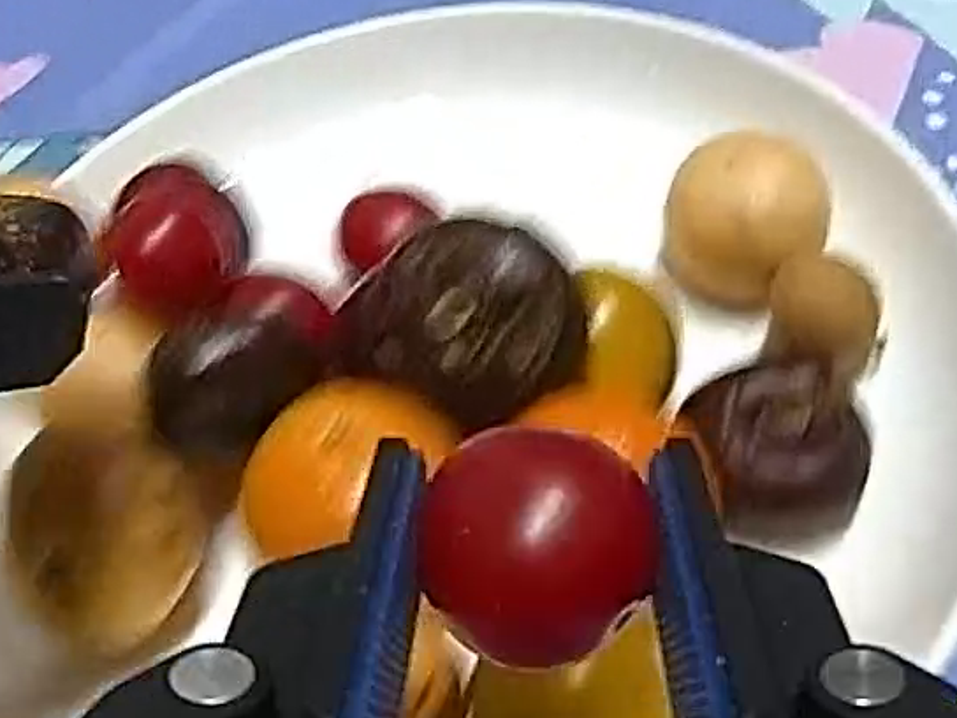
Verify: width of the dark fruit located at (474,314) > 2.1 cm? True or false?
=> true
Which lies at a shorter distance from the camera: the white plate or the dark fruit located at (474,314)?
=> the dark fruit
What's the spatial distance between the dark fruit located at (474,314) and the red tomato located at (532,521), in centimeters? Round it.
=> approximately 9 cm
